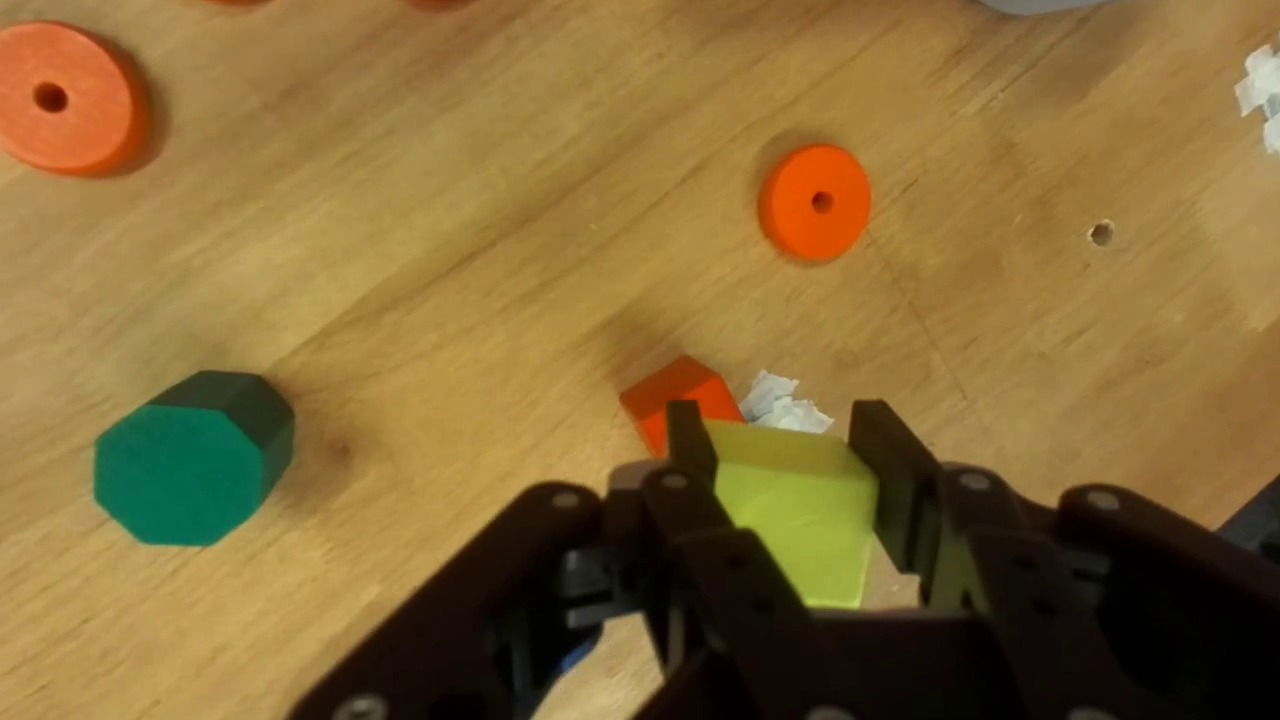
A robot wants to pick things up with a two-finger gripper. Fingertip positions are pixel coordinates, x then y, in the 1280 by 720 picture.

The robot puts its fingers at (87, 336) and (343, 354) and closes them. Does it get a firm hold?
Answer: No

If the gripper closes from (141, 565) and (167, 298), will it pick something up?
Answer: Yes

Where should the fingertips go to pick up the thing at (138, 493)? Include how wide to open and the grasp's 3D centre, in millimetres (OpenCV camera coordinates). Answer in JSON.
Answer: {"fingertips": [[123, 368], [301, 507]], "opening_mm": 60, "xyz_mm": [-121, 22, 208]}

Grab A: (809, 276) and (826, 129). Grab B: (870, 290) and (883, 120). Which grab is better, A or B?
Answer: A

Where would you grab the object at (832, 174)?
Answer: [[809, 289], [810, 112]]

